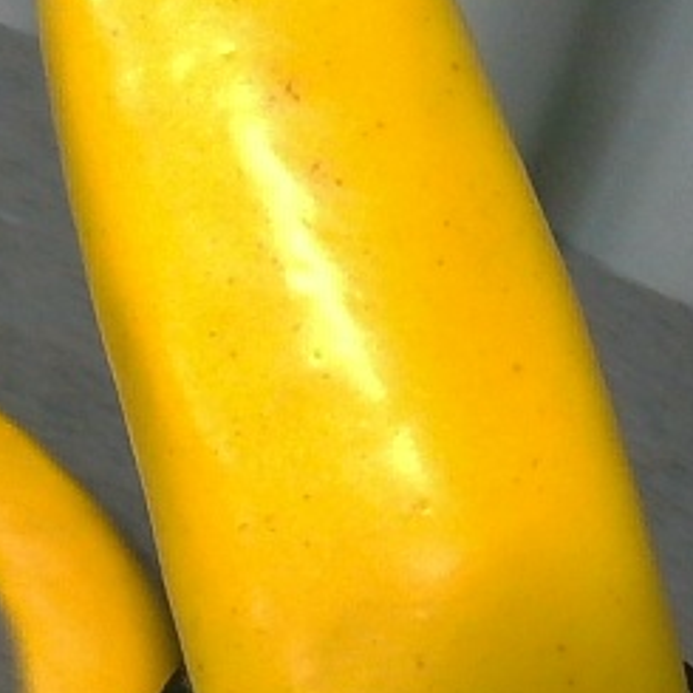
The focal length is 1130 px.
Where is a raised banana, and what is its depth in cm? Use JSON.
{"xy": [354, 470], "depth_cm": 7.2}
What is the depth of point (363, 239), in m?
0.076
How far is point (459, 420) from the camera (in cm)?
7.3
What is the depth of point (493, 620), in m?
0.070
